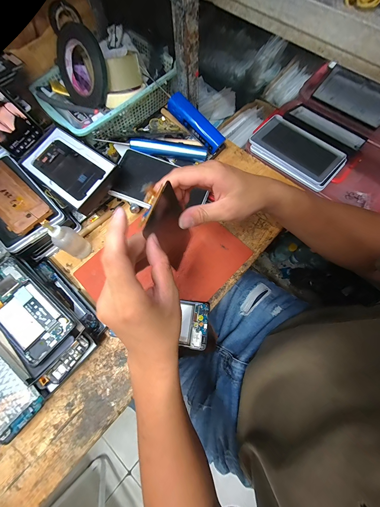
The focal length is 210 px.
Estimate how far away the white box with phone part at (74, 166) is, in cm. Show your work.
Endpoints: (38, 143), (107, 196)
Real span ≈ 15.2 cm
Span in the image = √((107 - 38)² + (196 - 143)²) = 87 px
Distance from the camera = focal length × real span / span in the image = 210 × 15.2 / 87 = 36.7 cm
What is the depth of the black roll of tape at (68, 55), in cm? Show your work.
Endpoints: (67, 22), (96, 109)
Real span ≈ 18.0 cm
Span in the image = √((96 - 67)² + (109 - 22)²) = 92 px
Distance from the camera = focal length × real span / span in the image = 210 × 18.0 / 92 = 41.1 cm
